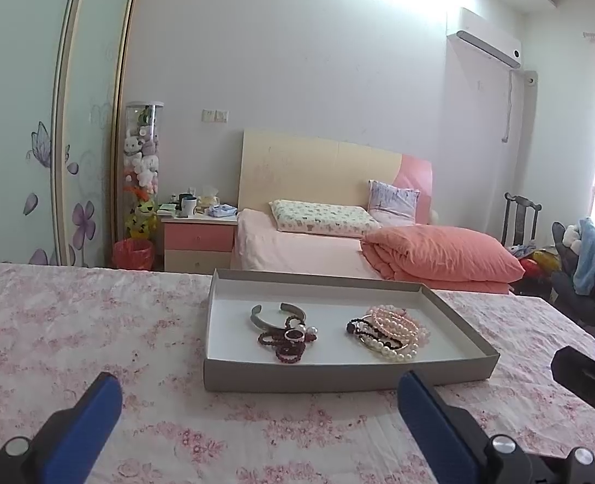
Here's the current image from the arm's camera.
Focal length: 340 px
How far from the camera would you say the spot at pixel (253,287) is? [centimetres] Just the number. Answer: 45
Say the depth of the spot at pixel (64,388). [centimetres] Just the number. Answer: 22
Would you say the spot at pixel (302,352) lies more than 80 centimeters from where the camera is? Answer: No
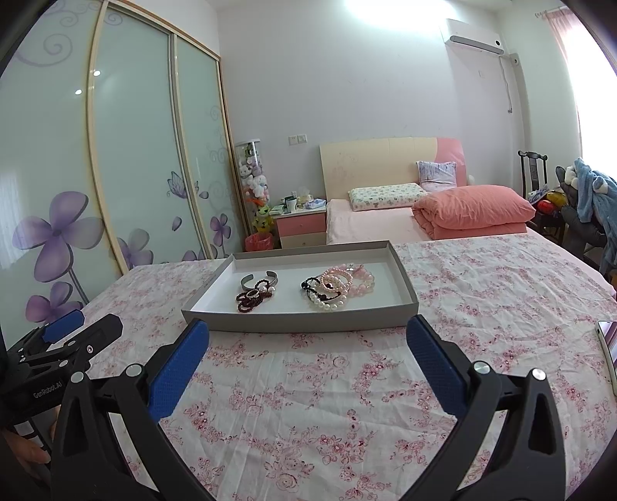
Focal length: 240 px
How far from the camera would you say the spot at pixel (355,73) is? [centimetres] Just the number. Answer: 181
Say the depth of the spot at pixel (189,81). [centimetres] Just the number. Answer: 139
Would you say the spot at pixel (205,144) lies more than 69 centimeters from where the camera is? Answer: Yes
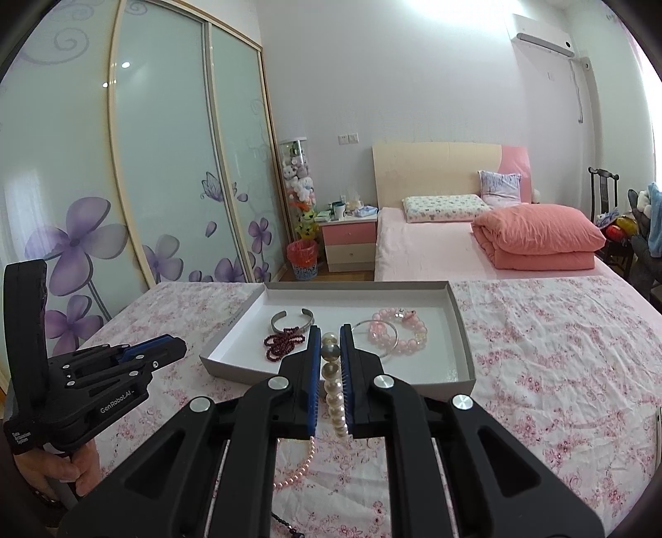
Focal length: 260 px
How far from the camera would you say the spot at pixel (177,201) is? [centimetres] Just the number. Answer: 113
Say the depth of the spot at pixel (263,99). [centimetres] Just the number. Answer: 191
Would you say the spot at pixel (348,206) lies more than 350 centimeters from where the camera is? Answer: No
